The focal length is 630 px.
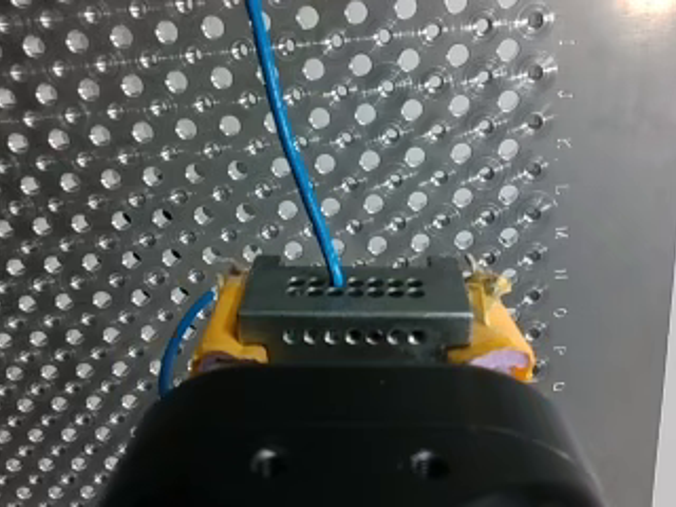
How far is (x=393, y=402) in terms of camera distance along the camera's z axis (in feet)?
0.26

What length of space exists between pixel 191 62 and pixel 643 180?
19.9 cm

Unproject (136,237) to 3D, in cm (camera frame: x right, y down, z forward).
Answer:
(-9.6, -0.8, 30.5)

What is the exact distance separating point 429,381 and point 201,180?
0.23 m

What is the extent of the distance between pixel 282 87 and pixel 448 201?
0.289 ft

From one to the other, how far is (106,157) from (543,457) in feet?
0.86

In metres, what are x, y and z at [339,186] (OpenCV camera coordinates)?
(0.000, -0.030, 0.285)

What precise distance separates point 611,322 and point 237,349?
0.756 feet

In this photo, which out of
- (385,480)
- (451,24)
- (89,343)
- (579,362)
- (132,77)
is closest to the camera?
(385,480)

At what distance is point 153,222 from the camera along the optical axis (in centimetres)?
30.1

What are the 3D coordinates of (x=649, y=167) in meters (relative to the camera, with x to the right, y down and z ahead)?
(0.132, -0.036, 0.267)

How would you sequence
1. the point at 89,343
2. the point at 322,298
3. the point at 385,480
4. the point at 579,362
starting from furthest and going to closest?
the point at 89,343 → the point at 579,362 → the point at 322,298 → the point at 385,480

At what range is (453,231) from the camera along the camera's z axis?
286 mm

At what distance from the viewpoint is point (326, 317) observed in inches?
4.54

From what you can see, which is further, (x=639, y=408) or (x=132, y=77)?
(x=639, y=408)

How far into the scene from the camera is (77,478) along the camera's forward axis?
1.198ft

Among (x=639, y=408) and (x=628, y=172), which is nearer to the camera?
(x=628, y=172)

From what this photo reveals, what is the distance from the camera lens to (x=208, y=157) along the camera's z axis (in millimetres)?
287

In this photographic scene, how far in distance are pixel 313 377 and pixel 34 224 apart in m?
0.27

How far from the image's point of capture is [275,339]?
0.387 feet

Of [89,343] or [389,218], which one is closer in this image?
[389,218]

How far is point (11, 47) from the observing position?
0.28 metres

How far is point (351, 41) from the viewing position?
10.30 inches
